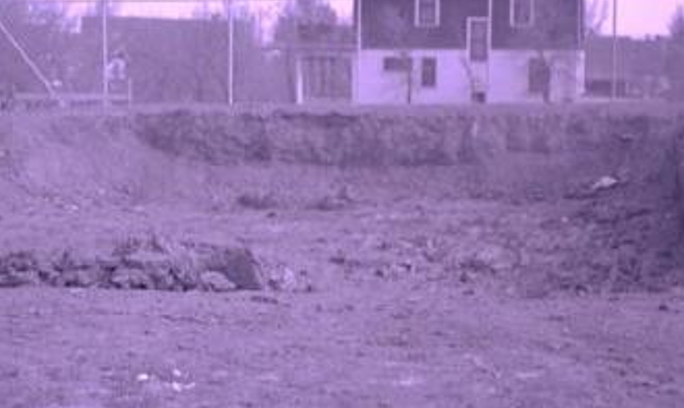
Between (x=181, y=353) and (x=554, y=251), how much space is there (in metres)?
10.0

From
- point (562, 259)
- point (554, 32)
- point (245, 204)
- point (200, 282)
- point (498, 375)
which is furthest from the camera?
point (554, 32)

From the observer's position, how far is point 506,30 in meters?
37.3

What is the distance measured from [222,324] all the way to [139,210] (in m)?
12.3

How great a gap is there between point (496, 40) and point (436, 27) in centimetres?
266

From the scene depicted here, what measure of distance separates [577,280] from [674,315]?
15.1 feet

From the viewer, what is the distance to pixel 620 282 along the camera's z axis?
15.4 m

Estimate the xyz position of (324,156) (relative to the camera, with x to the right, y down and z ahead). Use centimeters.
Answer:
(-36, -98, 2749)

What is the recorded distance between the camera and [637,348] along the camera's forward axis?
31.9 ft

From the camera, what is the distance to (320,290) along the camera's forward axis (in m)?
13.5

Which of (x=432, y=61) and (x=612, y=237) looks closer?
(x=612, y=237)

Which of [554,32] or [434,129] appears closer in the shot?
[434,129]

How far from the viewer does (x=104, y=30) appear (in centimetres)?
2936

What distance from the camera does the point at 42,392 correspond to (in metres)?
8.11

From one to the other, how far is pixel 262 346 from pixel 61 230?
28.9 ft

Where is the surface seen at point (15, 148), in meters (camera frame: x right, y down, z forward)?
(-5.70, -0.97, 23.23)

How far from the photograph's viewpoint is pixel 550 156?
87.2 feet

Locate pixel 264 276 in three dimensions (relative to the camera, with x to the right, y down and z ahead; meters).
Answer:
(-0.83, 0.77, 14.37)

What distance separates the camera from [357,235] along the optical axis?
20.3 m

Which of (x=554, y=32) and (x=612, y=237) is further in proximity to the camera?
(x=554, y=32)

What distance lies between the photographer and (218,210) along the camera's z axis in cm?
2378

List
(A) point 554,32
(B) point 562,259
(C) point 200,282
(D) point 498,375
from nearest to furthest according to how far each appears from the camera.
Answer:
(D) point 498,375 < (C) point 200,282 < (B) point 562,259 < (A) point 554,32

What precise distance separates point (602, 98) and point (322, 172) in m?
8.74
